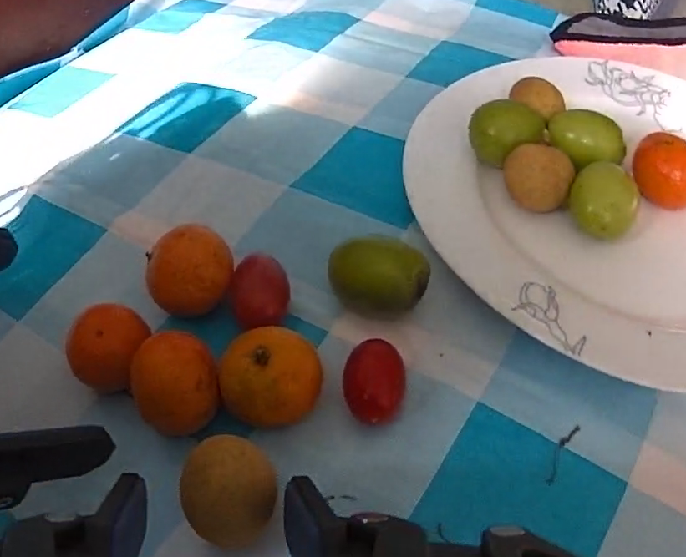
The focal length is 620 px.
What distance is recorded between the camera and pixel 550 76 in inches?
11.81

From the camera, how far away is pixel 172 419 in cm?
17.5

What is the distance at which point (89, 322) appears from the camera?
0.632 feet

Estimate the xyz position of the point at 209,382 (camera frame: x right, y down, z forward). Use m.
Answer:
(-0.039, 0.031, 0.179)

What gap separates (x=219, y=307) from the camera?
22.3cm

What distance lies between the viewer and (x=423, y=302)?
0.219m

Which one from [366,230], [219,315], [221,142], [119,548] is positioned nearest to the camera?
[119,548]

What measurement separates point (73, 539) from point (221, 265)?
0.435 ft

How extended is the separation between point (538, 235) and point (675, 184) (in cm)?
6.6

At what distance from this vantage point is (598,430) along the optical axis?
7.27 inches

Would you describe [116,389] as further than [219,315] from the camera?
No

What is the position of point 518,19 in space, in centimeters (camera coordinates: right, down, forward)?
(12.4, -17.3, 38.4)

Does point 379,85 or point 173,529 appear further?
point 379,85

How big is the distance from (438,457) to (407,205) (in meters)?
0.113

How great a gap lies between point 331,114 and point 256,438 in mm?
180

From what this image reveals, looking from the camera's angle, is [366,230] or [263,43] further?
[263,43]

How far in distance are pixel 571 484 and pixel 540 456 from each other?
0.045ft

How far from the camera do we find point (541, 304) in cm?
20.1

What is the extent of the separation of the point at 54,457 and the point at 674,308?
0.210 meters

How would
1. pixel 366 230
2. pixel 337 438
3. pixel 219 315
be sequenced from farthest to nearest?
pixel 366 230
pixel 219 315
pixel 337 438

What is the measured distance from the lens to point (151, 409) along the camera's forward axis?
0.574 feet

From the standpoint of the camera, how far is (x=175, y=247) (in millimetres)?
210

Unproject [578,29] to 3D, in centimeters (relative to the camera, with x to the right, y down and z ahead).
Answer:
(15.9, -16.1, 36.3)
